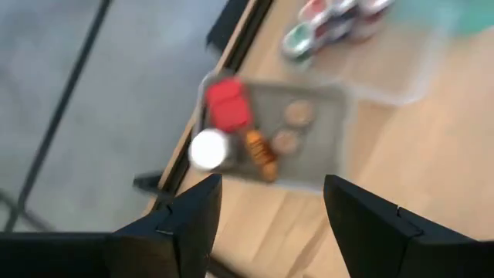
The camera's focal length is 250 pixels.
Q1. Check whether the width of the white lid @ (208,150) is under 10cm. Return a boolean.
A1. true

